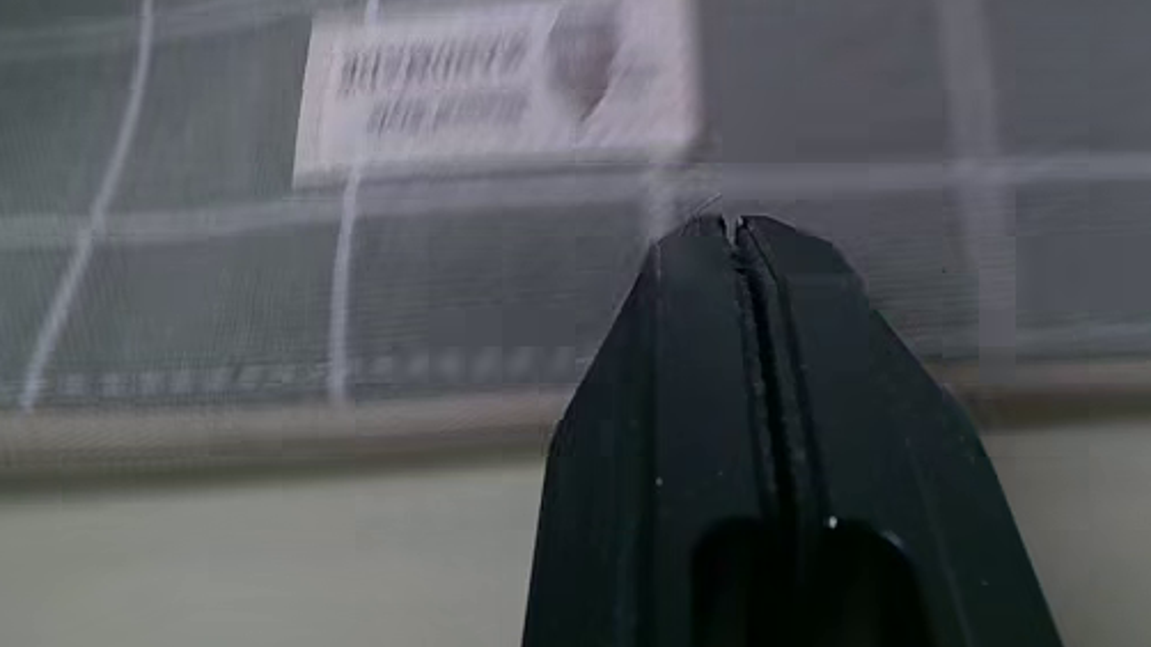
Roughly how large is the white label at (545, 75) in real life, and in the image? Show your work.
Physical span: about 5.4 cm
Edge pixels: (303, 89), (696, 67)
Apparent span = sqrt((696 - 303)^2 + (89 - 67)^2) = 394 px
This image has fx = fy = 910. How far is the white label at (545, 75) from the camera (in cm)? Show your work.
Depth = focal length * physical span / apparent span = 910 * 5.4 / 394 = 12.5 cm
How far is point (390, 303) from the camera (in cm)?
10.8
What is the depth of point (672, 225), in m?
0.107
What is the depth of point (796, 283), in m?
0.075
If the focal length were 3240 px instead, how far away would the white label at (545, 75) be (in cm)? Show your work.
Depth = focal length * physical span / apparent span = 3240 * 5.4 / 394 = 44.4 cm
